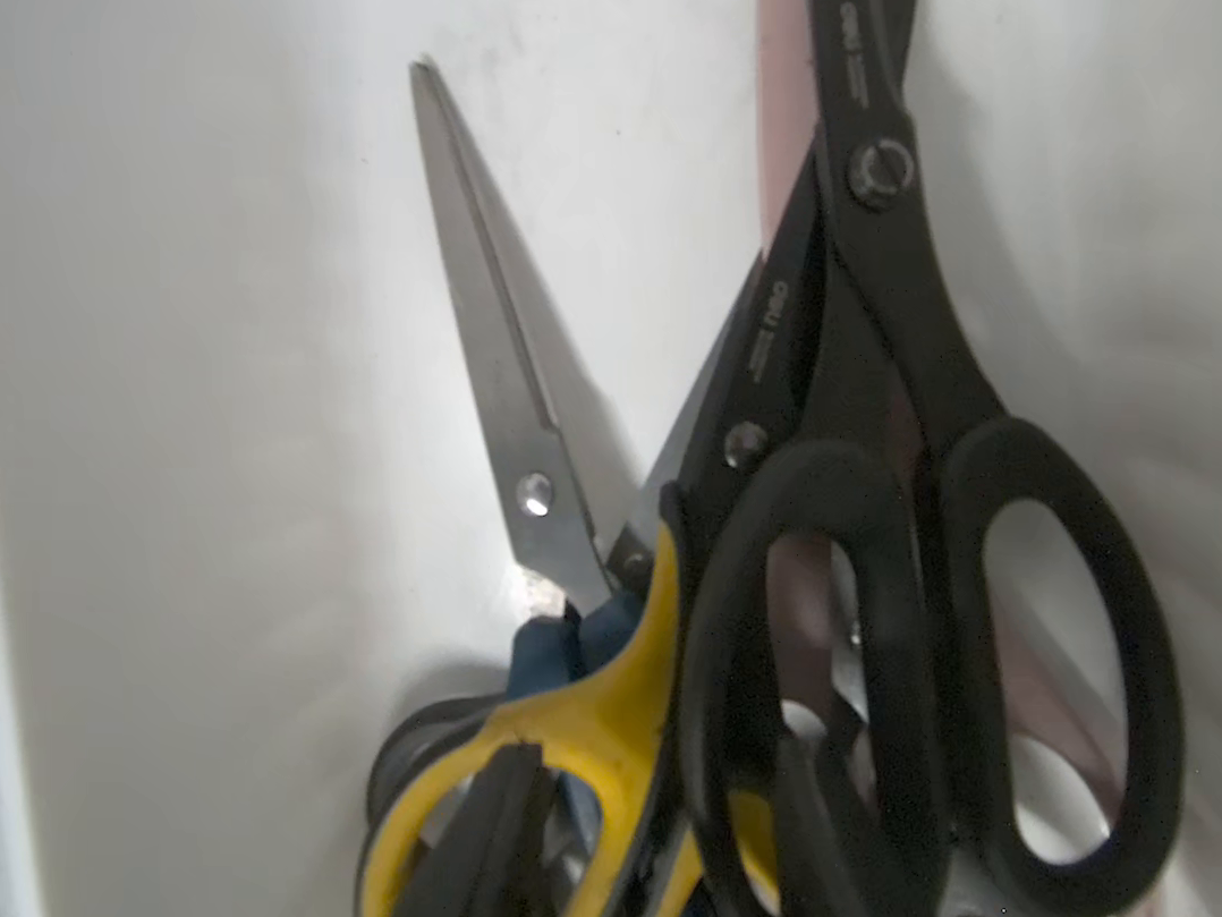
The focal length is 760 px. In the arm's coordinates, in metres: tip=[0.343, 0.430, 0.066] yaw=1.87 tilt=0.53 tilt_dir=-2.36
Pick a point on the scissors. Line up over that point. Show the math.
Scissors: at (853, 281)
Spot straight below the gripper: (671, 765)
Error right in the picture ≈ 0.023 m
Error up in the picture ≈ 0.060 m
Picture right, in the arm's axes = (cos(yaw), sin(yaw)) = (cos(1.87), sin(1.87)) = (-0.295, 0.956)
Picture up, in the arm's axes = (-sin(yaw), cos(yaw)) = (-0.956, -0.295)
Move = error right · picture right + error up · picture up = 0.023 · (-0.295, 0.956) + 0.060 · (-0.956, -0.295) = (-0.064, 0.004) m
Target = tip + move = (0.343, 0.430) + (-0.064, 0.004) = (0.279, 0.434) m
Length of the move = √((-0.064)² + 0.004²) = 0.064 m
Lined up to begin with (within 0.02 m)? 0.064 ≥ 0.02, so no
